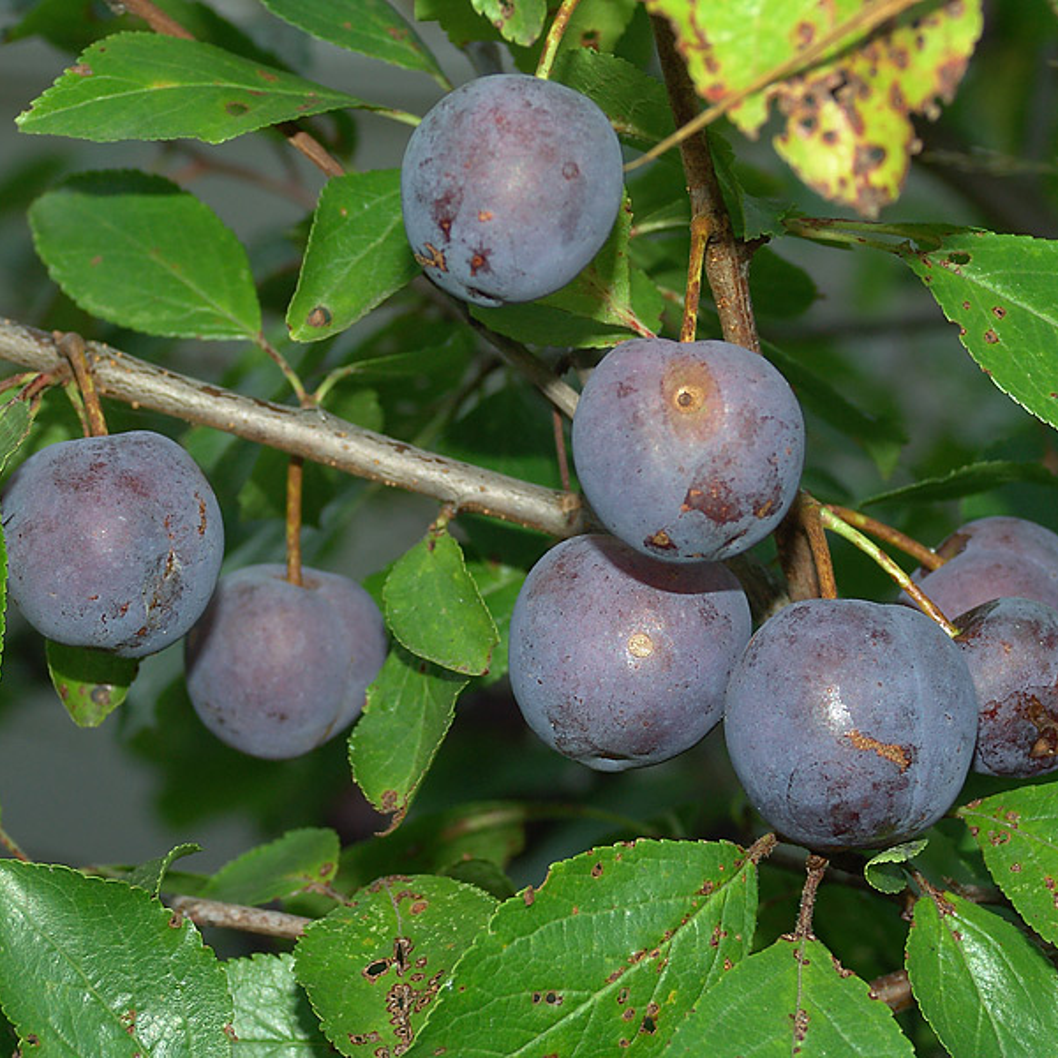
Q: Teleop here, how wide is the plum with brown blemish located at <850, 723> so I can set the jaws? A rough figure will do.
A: 27 mm
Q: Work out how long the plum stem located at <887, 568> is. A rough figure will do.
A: 21 mm
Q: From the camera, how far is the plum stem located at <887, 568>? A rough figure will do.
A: 237 mm
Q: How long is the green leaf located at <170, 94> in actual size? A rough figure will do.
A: 42 mm
